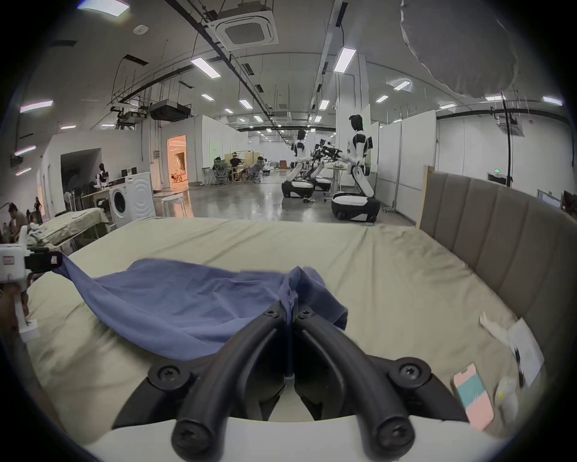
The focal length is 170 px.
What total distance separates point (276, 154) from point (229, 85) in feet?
13.910

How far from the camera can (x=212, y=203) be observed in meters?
3.804

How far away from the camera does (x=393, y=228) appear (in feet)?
2.710

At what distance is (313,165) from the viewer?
482.7cm

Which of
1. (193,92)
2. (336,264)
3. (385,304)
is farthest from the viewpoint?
(193,92)

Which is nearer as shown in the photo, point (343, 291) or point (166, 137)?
point (343, 291)

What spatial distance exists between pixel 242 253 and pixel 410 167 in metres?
2.988

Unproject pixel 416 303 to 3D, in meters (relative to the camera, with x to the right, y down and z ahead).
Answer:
(0.319, 0.179, 0.325)

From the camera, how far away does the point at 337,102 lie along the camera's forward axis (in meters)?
4.772

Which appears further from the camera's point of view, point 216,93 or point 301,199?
point 216,93

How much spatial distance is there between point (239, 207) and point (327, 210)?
5.550 ft

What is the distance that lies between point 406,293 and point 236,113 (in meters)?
9.136

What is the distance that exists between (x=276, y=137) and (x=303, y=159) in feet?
15.847

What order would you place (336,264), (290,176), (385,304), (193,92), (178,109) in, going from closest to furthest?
(385,304) → (336,264) → (290,176) → (178,109) → (193,92)

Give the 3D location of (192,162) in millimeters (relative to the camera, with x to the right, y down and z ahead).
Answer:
(-4145, -2960, 6281)

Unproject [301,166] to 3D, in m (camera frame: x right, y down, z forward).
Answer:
(0.291, -1.440, 3.640)

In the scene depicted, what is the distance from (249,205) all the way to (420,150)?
327.7cm

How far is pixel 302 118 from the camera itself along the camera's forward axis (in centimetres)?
726.0

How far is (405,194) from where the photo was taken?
2.497 m

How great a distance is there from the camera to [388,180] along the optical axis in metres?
3.096

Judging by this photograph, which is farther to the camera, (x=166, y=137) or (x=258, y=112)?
(x=258, y=112)

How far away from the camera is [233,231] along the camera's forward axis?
2.485 feet

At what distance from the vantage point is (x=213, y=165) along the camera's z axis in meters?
6.097
